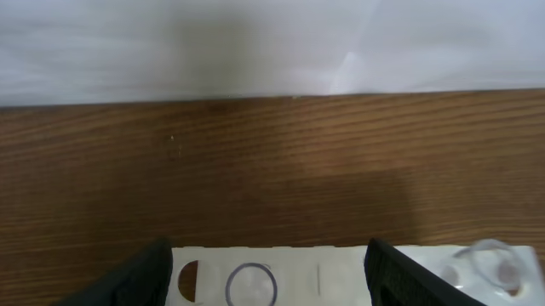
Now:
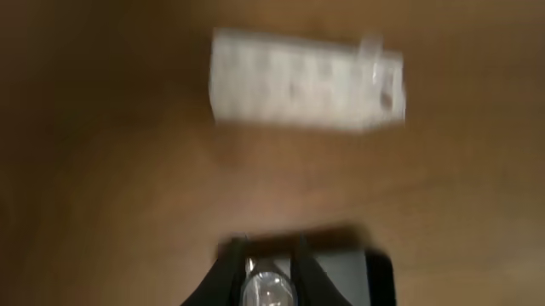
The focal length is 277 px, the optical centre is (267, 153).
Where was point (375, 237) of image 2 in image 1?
out of view
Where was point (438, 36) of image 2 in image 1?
[528, 159]
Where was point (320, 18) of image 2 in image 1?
[353, 150]
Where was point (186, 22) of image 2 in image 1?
[168, 171]
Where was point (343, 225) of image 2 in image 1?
out of view
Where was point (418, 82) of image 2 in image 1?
[520, 233]
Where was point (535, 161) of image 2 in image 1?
out of view
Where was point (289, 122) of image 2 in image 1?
out of view
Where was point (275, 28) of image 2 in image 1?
[292, 169]
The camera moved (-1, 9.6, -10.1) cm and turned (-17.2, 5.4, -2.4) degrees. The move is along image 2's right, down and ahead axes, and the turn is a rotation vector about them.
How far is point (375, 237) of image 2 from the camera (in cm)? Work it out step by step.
Match in image 1: out of view, so can't triangulate
Depth by eye ~ 33.9 cm
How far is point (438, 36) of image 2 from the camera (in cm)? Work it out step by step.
Match in image 1: (528, 159)
Lens distortion: small
Without the rotation = (528, 159) rotated by (17.2, -5.4, 2.4) degrees = (491, 87)
Disparity in x = 491 - 438 = 53 px
Pixels from centre = 491 - 267 = 224 px
Depth = (focal length * move right - pixels from centre * move ahead) / disparity = (277 * (-1) - 224 * (-10.1)) / 53 = (-277 - (-2262.4)) / 53 = 1985.4 / 53 = 37.5 cm
